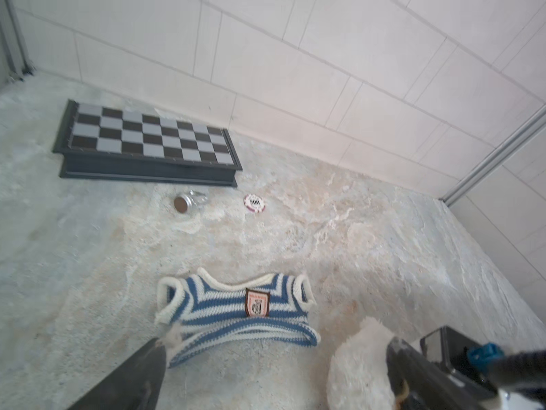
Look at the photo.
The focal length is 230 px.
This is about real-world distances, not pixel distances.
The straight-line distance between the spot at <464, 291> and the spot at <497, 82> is 49 cm.
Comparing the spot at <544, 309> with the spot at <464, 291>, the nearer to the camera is the spot at <464, 291>.
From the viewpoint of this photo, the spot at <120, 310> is 23 cm away.
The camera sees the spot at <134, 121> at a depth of 38 cm.
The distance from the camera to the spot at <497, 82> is 58 cm.
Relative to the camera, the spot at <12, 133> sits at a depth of 32 cm.
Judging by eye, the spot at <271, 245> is 36 cm from the camera.
